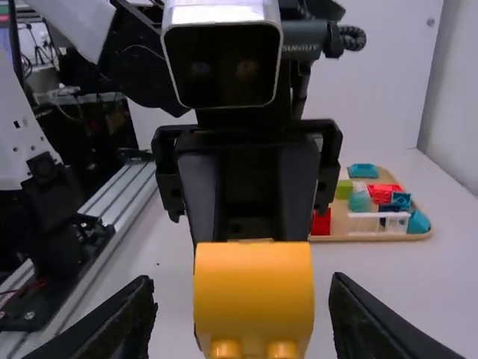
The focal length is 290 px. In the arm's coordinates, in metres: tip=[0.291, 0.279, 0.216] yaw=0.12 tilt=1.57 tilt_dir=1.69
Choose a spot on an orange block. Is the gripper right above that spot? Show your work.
Orange block: pixel (255, 277)
Going straight down, the gripper lands at: (242, 290)
Error right in the image: about 0.004 m
Error up in the image: about -0.012 m (measured in the arm's xy plane; from this camera angle, the point appears above the landing spot)
Image right, in the arm's axes = (cos(yaw), sin(yaw)) = (cos(0.12), sin(0.12)) = (0.993, 0.120)
Image up, in the arm's axes = (-sin(yaw), cos(yaw)) = (-0.120, 0.993)
Move = error right * image right + error up * image up = 0.004 * (0.993, 0.120) + (-0.012) * (-0.120, 0.993) = (0.005, -0.011) m
New position = tip + move = (0.291, 0.279) + (0.005, -0.011) = (0.296, 0.268) m
Length of the move = sqrt(0.005^2 + (-0.011)^2) = 0.012 m
Lined up (within 0.02 m)? 0.012 < 0.02, so yes
